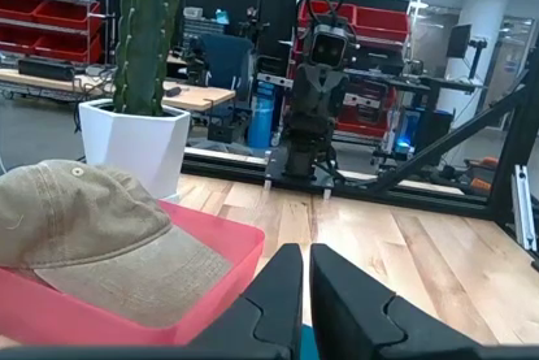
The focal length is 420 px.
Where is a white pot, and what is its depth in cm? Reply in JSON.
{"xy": [137, 143], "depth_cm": 53.3}
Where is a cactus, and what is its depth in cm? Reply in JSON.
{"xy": [156, 1], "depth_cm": 50.3}
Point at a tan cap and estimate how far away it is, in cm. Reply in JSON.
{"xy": [70, 222], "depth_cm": 31.8}
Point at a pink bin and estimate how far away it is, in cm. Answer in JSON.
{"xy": [26, 311], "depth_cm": 31.5}
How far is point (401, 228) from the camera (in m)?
0.679
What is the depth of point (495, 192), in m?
0.761
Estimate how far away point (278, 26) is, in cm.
513.2
